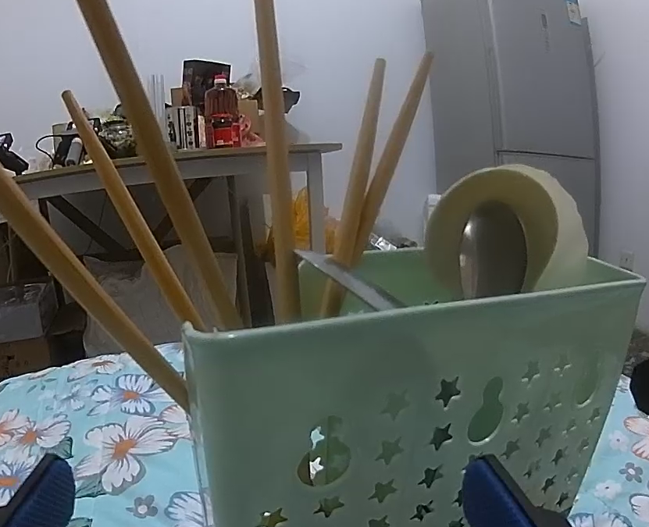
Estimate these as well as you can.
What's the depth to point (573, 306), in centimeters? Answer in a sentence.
In camera coordinates, point (573, 306) has a depth of 15.5 centimeters.
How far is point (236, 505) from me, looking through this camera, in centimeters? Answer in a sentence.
The distance from the camera to point (236, 505) is 12.2 centimeters.
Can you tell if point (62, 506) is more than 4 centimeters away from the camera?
yes
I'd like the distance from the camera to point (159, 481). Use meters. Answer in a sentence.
From where the picture was taken, point (159, 481) is about 0.243 meters away.
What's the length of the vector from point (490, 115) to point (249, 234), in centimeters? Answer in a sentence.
As the crow flies, point (490, 115) to point (249, 234) is 118.5 centimeters.
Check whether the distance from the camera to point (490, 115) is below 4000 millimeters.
yes
